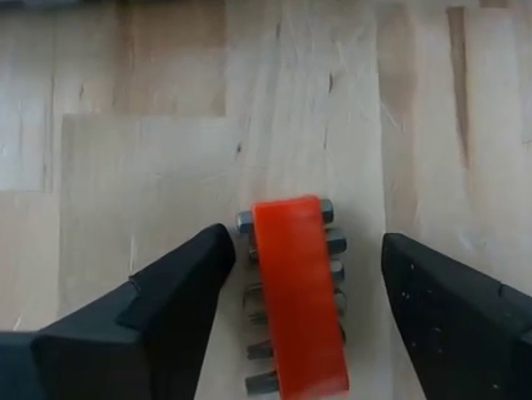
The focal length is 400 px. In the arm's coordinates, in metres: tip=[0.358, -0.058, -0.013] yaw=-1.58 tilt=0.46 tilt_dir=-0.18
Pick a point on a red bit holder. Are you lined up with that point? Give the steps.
Red bit holder: at (296, 295)
Spot straight below the gripper: (300, 250)
Gap right in the image ≈ -0.004 m
Gap up in the image ≈ -0.009 m
Image right, in the arm's axes = (cos(yaw), sin(yaw)) = (cos(-1.58), sin(-1.58)) = (-0.009, -1.000)
Image up, in the arm's axes = (-sin(yaw), cos(yaw)) = (1.000, -0.009)
Move = gap right × image right + gap up × image up = -0.004 × (-0.009, -1.000) + (-0.009) × (1.000, -0.009) = (-0.009, 0.004) m
Goal = tip + move = (0.358, -0.058) + (-0.009, 0.004) = (0.349, -0.054) m
Distance to move = √((-0.009)² + 0.004²) = 0.010 m
Lined up (within 0.02 m)? 0.010 < 0.02, so yes
